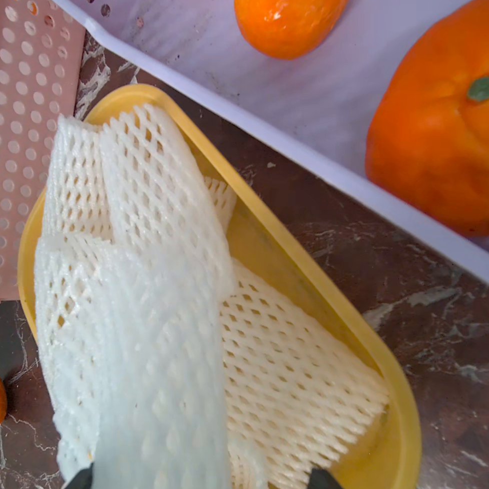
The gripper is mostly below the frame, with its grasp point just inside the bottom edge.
[INFO] the orange at (286, 25) fingertip range: 20 centimetres
